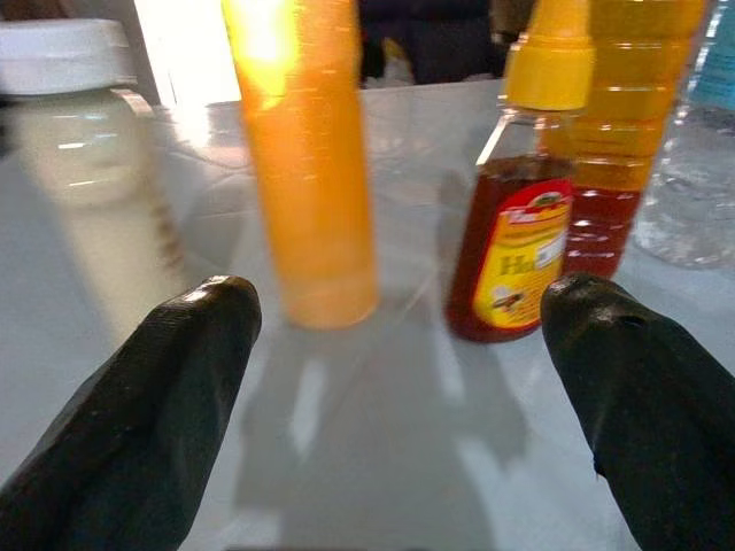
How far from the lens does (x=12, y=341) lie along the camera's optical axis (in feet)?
0.794

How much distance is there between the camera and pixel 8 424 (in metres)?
0.197

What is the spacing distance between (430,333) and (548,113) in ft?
0.381

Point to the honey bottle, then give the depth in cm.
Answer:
(517,230), 18.8 cm

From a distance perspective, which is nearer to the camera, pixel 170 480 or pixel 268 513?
pixel 170 480

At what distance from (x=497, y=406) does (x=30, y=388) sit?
0.693ft

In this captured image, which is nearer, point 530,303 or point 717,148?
point 530,303

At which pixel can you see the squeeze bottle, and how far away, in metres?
[301,161], 0.188 metres

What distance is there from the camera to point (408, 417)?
0.194 meters

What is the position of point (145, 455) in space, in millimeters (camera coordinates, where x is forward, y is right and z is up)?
(58, -28, -23)

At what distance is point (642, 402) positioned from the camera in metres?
0.068

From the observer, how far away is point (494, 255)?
0.635ft

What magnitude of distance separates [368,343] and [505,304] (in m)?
0.070

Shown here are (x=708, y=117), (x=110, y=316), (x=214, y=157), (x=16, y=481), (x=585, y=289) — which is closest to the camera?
(x=16, y=481)

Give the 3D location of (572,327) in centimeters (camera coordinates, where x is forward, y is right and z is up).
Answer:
(8.8, 3.8, -1.0)

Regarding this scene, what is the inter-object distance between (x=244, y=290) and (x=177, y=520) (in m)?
0.044

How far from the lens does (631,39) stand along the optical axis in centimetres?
18.8

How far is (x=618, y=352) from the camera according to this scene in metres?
0.074

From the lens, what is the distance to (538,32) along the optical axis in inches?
6.36
